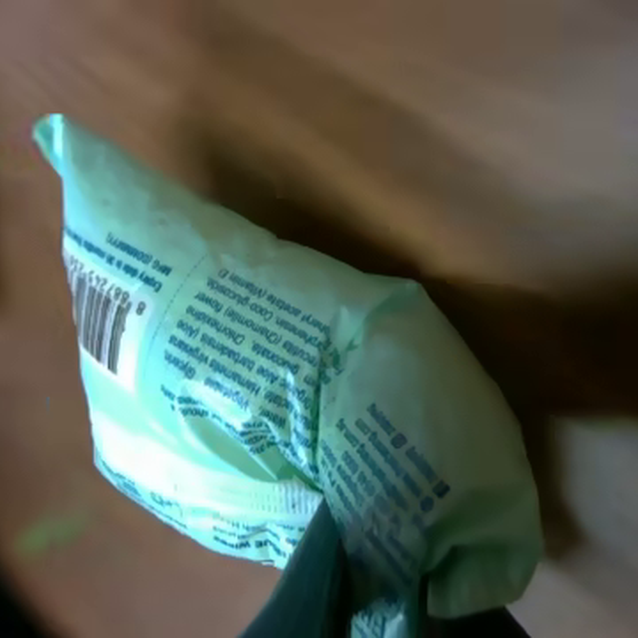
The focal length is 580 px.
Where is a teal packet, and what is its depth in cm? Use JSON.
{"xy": [289, 387], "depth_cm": 8.8}
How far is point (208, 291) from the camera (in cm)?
9.3
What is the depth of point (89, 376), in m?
0.105
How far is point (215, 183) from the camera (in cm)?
12.5
